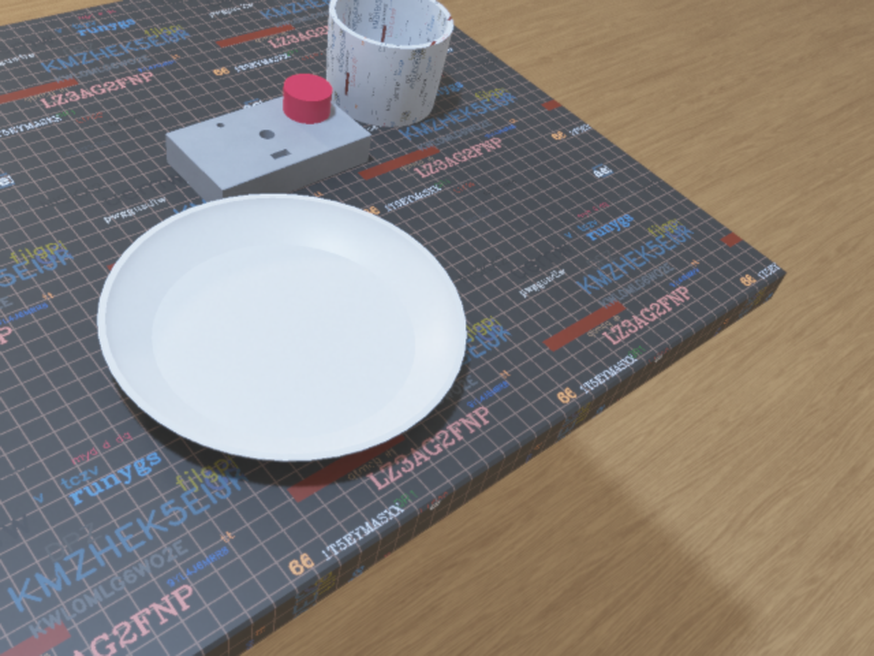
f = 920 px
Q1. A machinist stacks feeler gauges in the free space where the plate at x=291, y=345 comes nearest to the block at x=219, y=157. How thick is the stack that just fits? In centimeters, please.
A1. Approx. 0.6 centimeters

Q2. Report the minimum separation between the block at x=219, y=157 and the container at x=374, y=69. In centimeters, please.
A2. Approx. 1.9 centimeters

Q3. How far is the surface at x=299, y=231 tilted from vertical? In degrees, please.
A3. Approx. 58 degrees

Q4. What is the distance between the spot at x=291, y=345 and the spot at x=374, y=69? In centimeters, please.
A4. Approx. 23.5 centimeters

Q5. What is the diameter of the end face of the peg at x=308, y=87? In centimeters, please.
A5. Approx. 3.3 centimeters

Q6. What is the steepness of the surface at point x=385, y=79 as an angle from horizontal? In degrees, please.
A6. Approx. 87 degrees

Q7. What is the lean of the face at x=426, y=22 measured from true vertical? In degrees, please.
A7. Approx. 2 degrees

